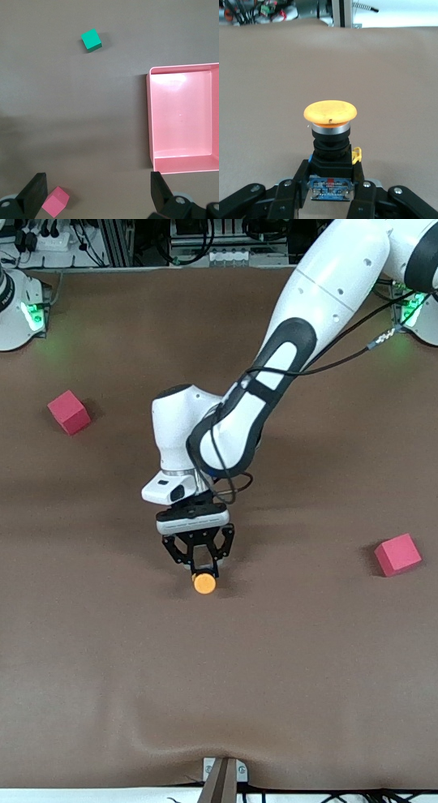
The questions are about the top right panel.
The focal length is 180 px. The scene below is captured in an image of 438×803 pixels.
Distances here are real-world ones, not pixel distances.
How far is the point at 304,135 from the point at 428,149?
0.500 feet

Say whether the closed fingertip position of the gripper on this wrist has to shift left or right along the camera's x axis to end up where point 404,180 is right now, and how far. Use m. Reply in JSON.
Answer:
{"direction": "right", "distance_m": 0.078}

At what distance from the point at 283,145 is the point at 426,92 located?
217 mm

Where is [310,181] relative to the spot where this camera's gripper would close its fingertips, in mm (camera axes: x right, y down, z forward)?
(-17, -9, -27)

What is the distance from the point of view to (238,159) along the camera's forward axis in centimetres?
22.1

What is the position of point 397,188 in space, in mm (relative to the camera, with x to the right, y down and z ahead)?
(44, 50, 108)

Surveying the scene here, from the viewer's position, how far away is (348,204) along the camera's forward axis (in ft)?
0.56

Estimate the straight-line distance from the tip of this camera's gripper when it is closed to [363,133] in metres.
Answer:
0.08

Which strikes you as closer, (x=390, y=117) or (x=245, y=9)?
(x=390, y=117)

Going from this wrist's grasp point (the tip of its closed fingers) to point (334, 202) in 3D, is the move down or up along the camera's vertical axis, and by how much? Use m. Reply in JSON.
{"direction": "down", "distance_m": 0.029}

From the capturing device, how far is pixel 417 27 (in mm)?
367

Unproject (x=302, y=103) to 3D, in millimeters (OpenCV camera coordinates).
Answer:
(-39, -9, 268)

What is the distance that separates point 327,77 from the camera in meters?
0.30

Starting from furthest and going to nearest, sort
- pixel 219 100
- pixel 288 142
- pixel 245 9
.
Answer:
1. pixel 245 9
2. pixel 219 100
3. pixel 288 142

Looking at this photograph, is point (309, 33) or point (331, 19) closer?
point (309, 33)

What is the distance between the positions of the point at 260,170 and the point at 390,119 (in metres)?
0.17

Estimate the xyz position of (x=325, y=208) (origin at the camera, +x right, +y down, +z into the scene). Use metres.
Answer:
(-0.003, 0.098, 0.173)

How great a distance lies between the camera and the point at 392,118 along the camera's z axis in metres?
0.23

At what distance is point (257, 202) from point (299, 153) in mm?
109

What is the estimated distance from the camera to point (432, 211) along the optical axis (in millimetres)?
88

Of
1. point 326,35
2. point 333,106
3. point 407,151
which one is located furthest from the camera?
point 326,35

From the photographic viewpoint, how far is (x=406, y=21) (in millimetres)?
402

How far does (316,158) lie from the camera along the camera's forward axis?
0.441 ft

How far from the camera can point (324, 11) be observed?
450 millimetres

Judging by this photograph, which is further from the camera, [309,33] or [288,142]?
[309,33]

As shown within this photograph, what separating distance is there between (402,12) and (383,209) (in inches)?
18.69

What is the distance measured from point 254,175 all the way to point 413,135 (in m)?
0.19
